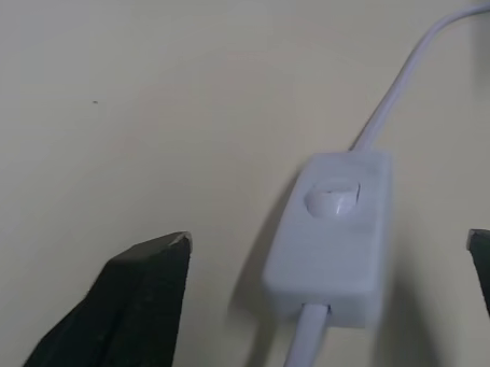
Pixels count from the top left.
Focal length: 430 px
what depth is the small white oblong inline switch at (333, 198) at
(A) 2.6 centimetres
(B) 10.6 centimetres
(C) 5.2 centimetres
(B) 10.6 centimetres
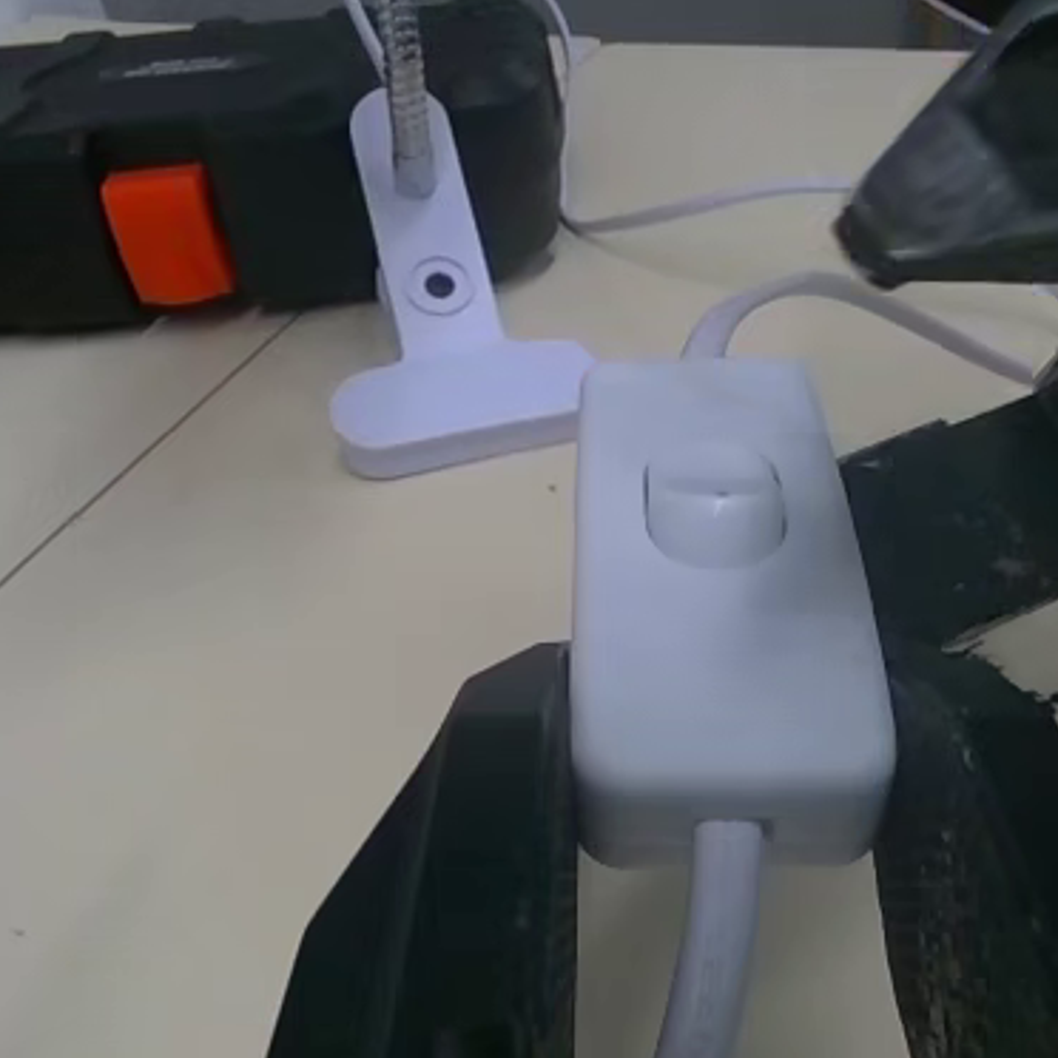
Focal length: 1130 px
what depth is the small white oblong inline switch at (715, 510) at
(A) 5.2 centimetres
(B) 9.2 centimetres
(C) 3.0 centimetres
(B) 9.2 centimetres
